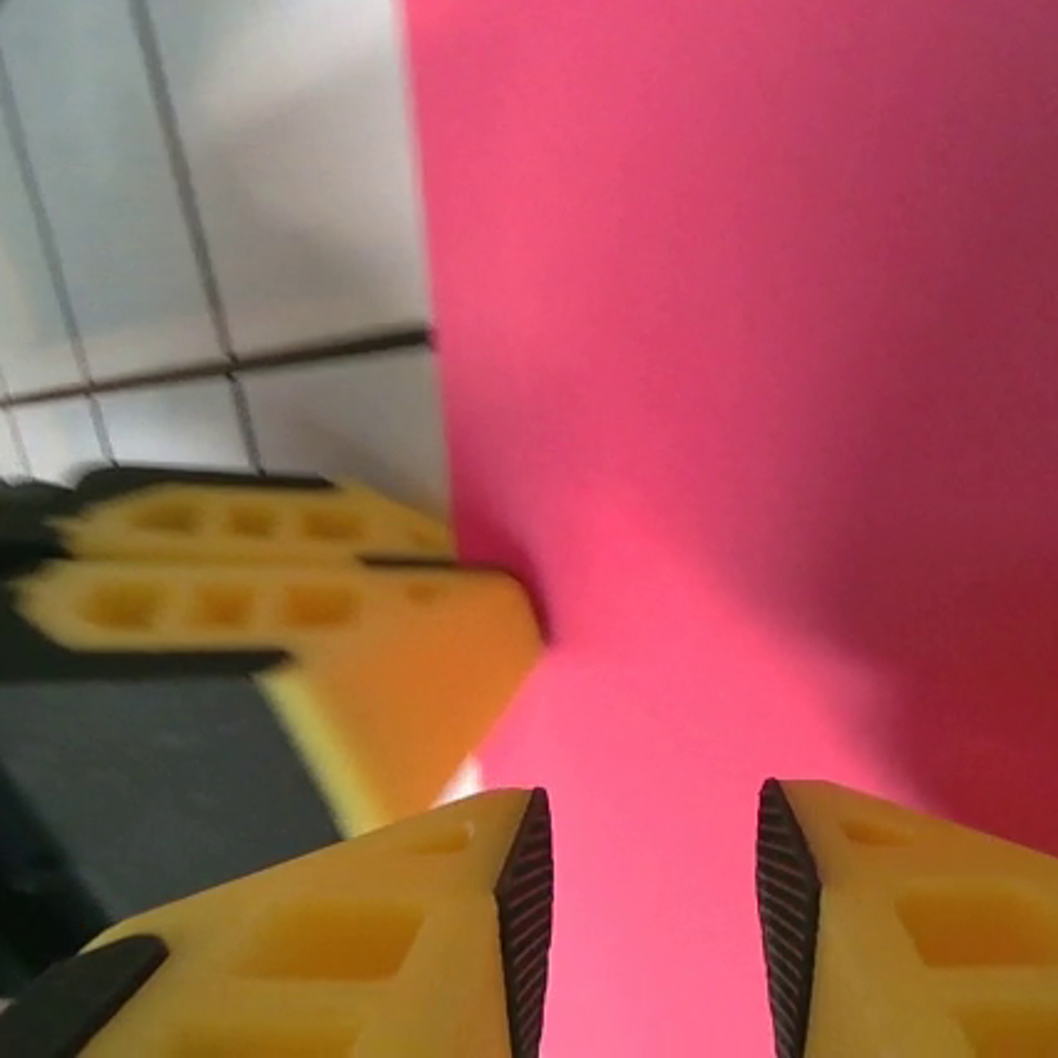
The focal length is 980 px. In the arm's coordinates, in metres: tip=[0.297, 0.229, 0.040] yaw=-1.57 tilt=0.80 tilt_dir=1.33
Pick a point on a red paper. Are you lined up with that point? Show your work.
Red paper: pixel (848, 187)
Where the gripper would land if lowered straight down: (829, 721)
Gap right in the picture: about 0.001 m
Gap up in the picture: about 0.059 m
Picture right, in the arm's axes = (cos(yaw), sin(yaw)) = (cos(-1.57), sin(-1.57)) = (0.001, -1.000)
Picture up, in the arm's axes = (-sin(yaw), cos(yaw)) = (1.000, 0.001)
Move = gap right * picture right + gap up * picture up = 0.001 * (0.001, -1.000) + 0.059 * (1.000, 0.001) = (0.059, -0.001) m
Target = tip + move = (0.297, 0.229) + (0.059, -0.001) = (0.356, 0.228) m
Distance to move = sqrt(0.059^2 + (-0.001)^2) = 0.059 m
Lined up (within 0.02 m)? 0.059 >= 0.02, so no
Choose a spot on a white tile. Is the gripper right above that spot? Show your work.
White tile: pixel (65, 28)
Where the gripper would land if lowered straight down: (829, 721)
Gap right in the picture: about -0.201 m
Gap up in the picture: about 0.096 m
Picture right, in the arm's axes = (cos(yaw), sin(yaw)) = (cos(-1.57), sin(-1.57)) = (0.001, -1.000)
Picture up, in the arm's axes = (-sin(yaw), cos(yaw)) = (1.000, 0.001)
Move = gap right * picture right + gap up * picture up = -0.201 * (0.001, -1.000) + 0.096 * (1.000, 0.001) = (0.096, 0.201) m
Target = tip + move = (0.297, 0.229) + (0.096, 0.201) = (0.393, 0.430) m
Distance to move = sqrt(0.096^2 + 0.201^2) = 0.223 m
Lined up (within 0.02 m)? 0.223 >= 0.02, so no
